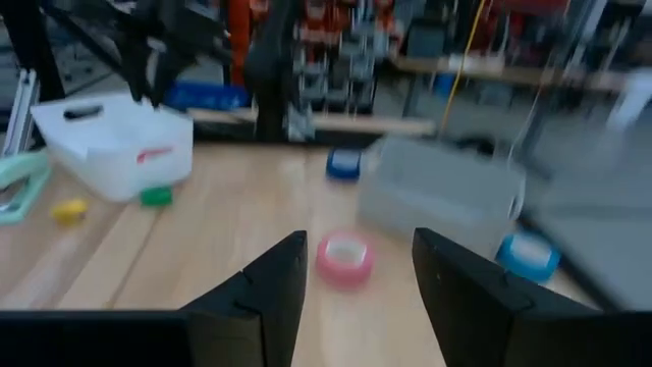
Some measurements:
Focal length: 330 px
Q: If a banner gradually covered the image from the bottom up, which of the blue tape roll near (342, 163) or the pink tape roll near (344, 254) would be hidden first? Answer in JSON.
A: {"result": "the pink tape roll"}
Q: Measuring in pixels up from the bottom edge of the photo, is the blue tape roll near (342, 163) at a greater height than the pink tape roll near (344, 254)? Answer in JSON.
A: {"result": "yes"}
